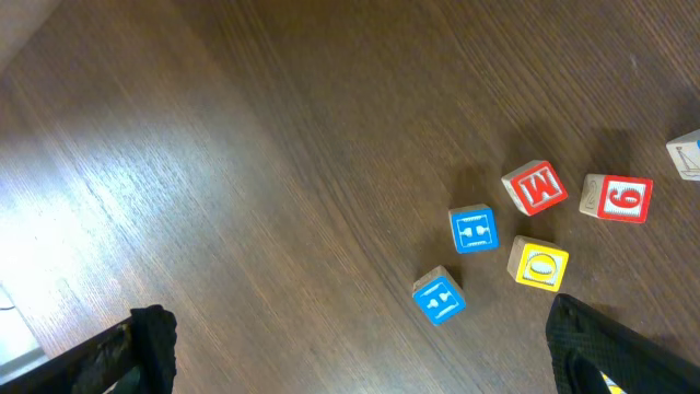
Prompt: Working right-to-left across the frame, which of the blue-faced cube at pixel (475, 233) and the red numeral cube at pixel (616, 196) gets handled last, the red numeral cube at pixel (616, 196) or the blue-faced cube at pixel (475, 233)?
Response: the blue-faced cube

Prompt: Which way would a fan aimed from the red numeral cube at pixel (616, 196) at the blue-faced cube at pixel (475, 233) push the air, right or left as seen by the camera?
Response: left

